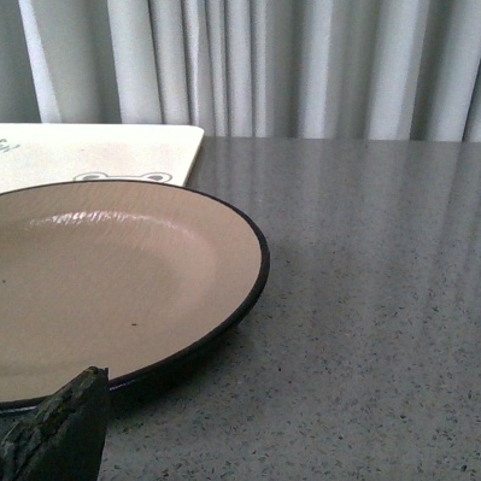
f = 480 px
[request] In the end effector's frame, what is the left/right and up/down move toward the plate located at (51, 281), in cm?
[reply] In the gripper frame, pointing the fingers straight at the plate located at (51, 281) calls for a shift of 13.5 centimetres to the left and 8.3 centimetres down.
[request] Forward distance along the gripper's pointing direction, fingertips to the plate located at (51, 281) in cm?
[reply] In the gripper's forward direction, the gap from the tips to the plate located at (51, 281) measures 18.0 centimetres.
